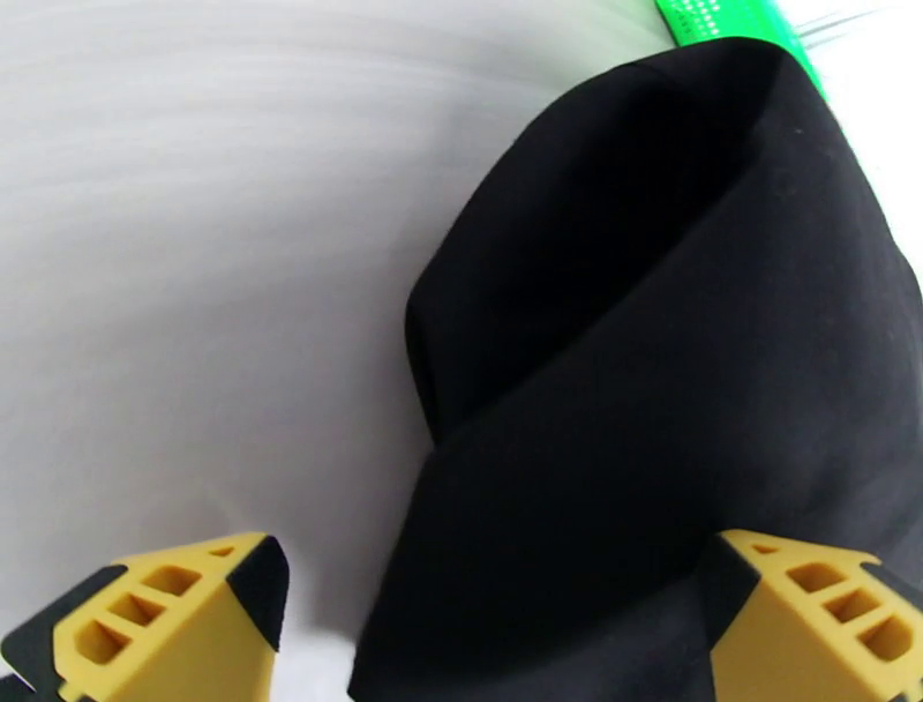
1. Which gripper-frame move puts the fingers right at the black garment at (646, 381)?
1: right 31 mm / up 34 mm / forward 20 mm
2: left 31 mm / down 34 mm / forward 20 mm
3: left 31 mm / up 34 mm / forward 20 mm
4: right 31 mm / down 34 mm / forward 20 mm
1
